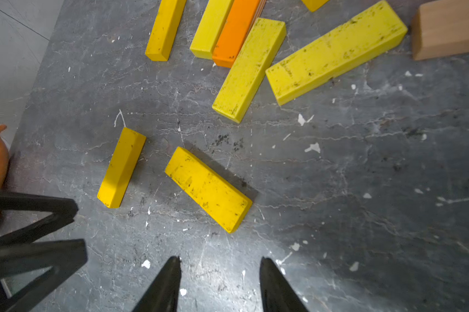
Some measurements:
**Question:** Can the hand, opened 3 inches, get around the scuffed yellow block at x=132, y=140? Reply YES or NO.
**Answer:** YES

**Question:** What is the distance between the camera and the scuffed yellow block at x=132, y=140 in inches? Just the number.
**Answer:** 8.7

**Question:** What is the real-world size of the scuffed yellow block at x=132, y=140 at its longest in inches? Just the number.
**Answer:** 3.5

